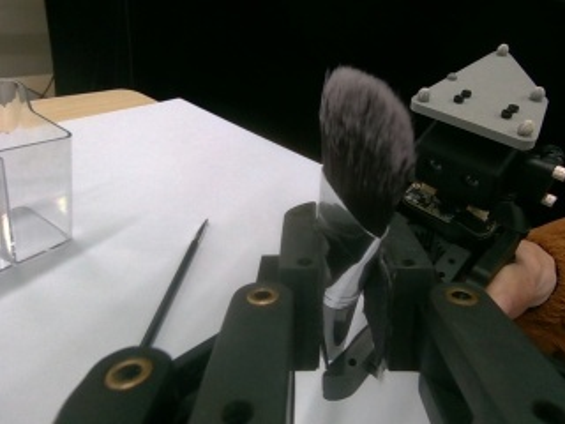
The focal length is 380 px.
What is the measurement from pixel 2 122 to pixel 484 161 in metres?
0.293

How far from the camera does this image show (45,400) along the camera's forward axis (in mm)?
197

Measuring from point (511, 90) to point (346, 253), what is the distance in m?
0.159

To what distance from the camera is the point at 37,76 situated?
152.0 centimetres

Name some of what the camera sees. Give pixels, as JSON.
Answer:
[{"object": "soft-bristled brush", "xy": [366, 151]}]

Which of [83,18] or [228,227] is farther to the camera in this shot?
[83,18]

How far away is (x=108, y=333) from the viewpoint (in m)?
0.237

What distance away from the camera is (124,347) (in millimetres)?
237

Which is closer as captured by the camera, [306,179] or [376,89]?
[376,89]

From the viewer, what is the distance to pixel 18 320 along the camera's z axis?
229 mm

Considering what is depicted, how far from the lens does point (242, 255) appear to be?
0.331 metres

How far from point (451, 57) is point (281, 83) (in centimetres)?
41.9

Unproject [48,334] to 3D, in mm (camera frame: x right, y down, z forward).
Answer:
(-134, 71, 227)

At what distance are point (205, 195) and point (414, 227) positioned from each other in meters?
0.241

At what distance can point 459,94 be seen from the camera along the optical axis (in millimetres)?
187

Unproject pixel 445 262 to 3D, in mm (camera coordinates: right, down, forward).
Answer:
(78, 24, 179)

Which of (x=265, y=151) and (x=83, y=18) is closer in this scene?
(x=265, y=151)

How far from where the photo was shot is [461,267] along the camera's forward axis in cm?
17.5
